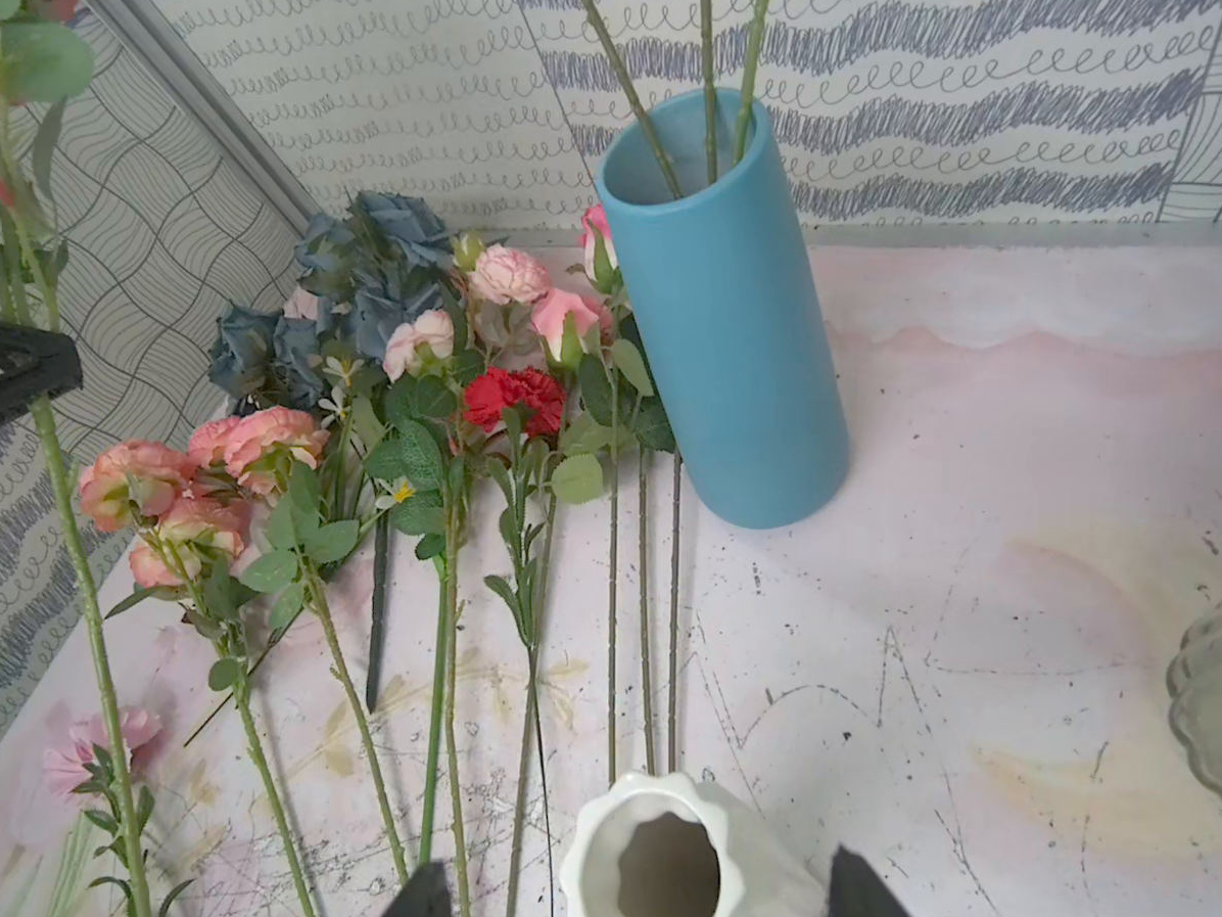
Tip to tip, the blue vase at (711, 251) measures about 21.3 centimetres.
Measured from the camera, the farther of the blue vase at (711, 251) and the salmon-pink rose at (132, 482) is the salmon-pink rose.
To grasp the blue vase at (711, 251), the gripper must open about 7.8 centimetres.
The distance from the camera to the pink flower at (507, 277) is 50.1 centimetres.
